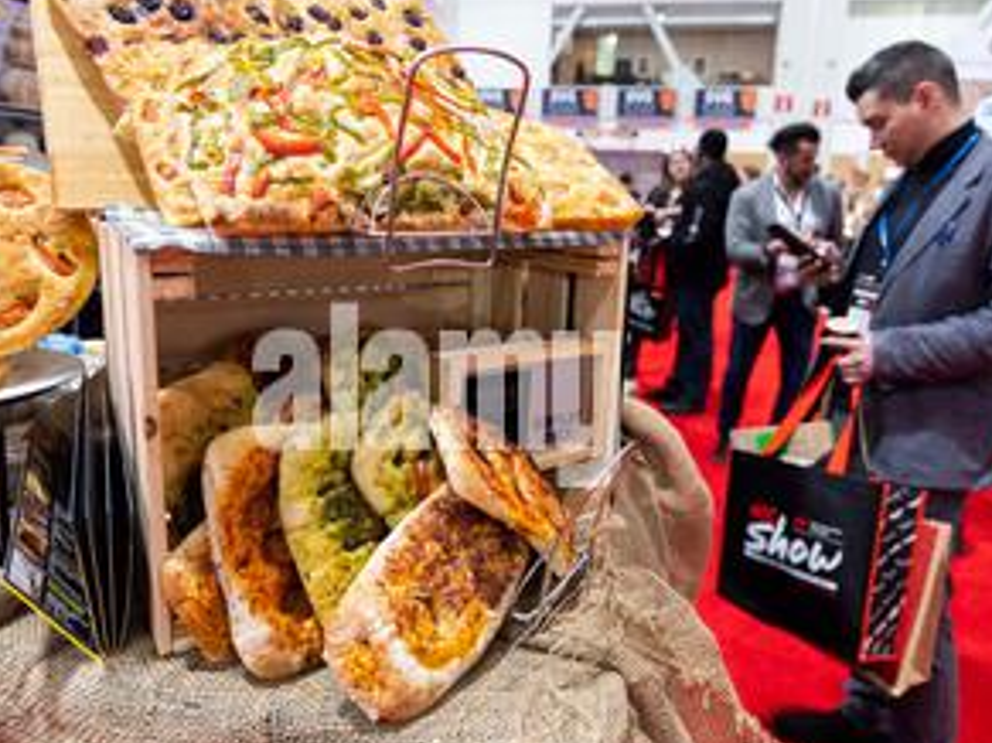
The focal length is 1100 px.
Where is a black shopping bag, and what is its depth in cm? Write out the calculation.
Pixel: (833, 553)
Opposite edges: (738, 441), (928, 673)
Span in pixels = √((928 - 738)² + (673 - 441)²) = 300 px
True span ≈ 43.4 cm
Distance from the camera = focal length · true span / span in pixels = 1100 · 43.4 / 300 = 159.1 cm
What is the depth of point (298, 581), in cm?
121.4
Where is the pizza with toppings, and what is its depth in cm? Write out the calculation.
Pixel: (315, 141)
Opposite edges: (127, 124), (526, 189)
Span in pixels = √((526 - 127)² + (189 - 124)²) = 404 px
True span ≈ 41.0 cm
Distance from the camera = focal length · true span / span in pixels = 1100 · 41.0 / 404 = 111.6 cm
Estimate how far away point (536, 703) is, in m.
1.12
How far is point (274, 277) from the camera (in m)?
1.46
